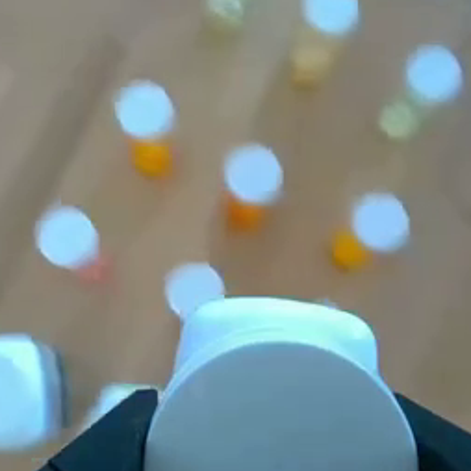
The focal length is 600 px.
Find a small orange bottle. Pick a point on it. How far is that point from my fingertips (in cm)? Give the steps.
Where the fingertips would meet: at (270, 427), depth ≈ 11.0 cm
Small orange bottle: at (145, 112), depth ≈ 28.7 cm
Ahead = object depth − fingertip depth = 28.7 − 11.0 = 17.7 cm
Right of the fingertips ≈ -4.3 cm
Down from the fingertips ≈ -12.0 cm
Straight-line distance = √(ahead² + right² + down²) = √(17.7² + (-4.3)² + (-12.0)²) = 21.8 cm
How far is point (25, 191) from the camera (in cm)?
38.8
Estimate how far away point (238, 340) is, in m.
0.084
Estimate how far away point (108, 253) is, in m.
0.340
